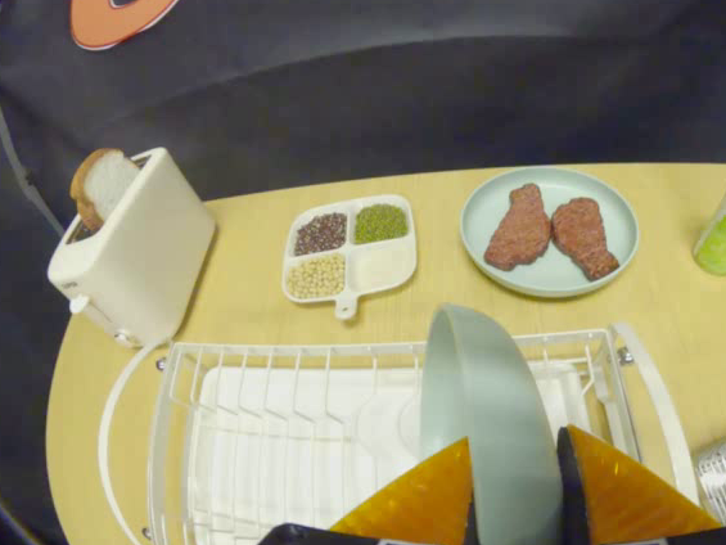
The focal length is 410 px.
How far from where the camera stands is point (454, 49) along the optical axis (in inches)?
19.53

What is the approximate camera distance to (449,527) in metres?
0.083

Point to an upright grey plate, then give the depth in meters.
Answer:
[490,415], 0.109 meters

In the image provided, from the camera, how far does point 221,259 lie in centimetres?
56.4

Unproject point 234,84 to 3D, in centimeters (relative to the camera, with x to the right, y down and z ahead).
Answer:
(-23.3, -31.8, 56.3)

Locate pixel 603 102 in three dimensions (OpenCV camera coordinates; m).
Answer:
(0.350, -0.317, 0.518)

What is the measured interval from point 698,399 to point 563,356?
0.138m

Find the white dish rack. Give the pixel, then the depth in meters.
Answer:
(271,428), 0.355 meters

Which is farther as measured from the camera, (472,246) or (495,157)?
(495,157)

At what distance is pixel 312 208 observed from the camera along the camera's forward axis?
568 mm

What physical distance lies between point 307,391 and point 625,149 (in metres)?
0.649

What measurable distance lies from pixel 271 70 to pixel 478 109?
332 mm

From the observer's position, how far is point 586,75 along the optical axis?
1.602ft

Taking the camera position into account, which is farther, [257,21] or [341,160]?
[341,160]

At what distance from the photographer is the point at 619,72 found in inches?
18.45

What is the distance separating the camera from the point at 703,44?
0.381 m

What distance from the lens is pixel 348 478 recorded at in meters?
0.304

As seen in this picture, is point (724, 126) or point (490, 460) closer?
point (490, 460)

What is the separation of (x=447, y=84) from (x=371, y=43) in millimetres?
137
